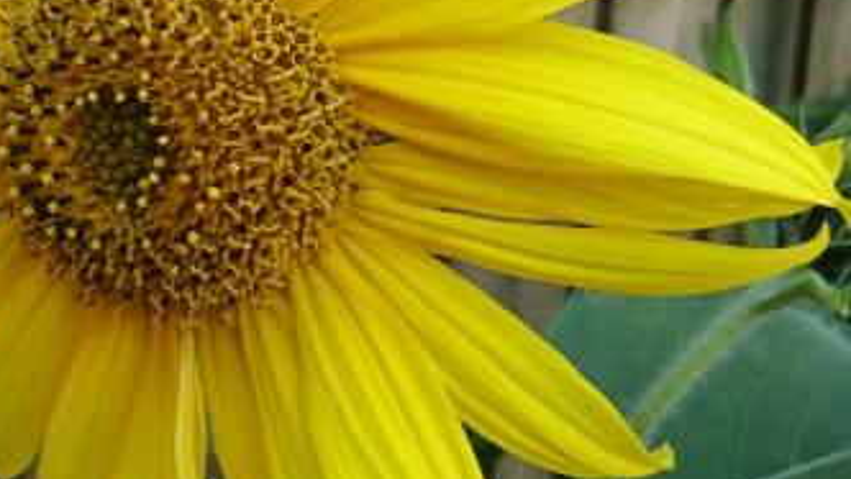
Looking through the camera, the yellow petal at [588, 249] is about 35.5 cm away.
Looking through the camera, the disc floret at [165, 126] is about 38.3 cm away.
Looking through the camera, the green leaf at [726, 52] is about 38.3 cm away.
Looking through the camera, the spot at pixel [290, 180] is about 38.0 cm away.
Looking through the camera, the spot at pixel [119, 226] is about 38.9 cm away.
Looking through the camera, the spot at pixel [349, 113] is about 37.6 cm away.
